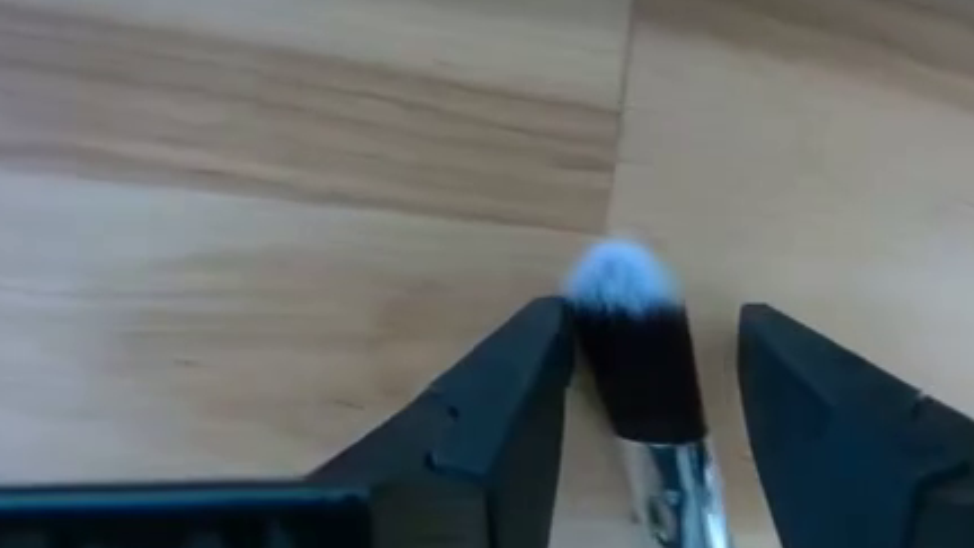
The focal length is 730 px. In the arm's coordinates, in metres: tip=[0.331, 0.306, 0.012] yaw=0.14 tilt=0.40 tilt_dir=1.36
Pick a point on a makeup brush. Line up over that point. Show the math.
Makeup brush: pixel (618, 289)
Where the gripper would land: (655, 332)
Error right in the image ≈ -0.007 m
Error up in the image ≈ 0.007 m
Image right, in the arm's axes = (cos(yaw), sin(yaw)) = (cos(0.14), sin(0.14)) = (0.990, 0.140)
Image up, in the arm's axes = (-sin(yaw), cos(yaw)) = (-0.140, 0.990)
Move = error right × image right + error up × image up = -0.007 × (0.990, 0.140) + 0.007 × (-0.140, 0.990) = (-0.008, 0.006) m
New position = tip + move = (0.331, 0.306) + (-0.008, 0.006) = (0.323, 0.312) m
Distance to move = √((-0.008)² + 0.006²) = 0.010 m
Lined up already (within 0.02 m)? 0.010 < 0.02, so yes
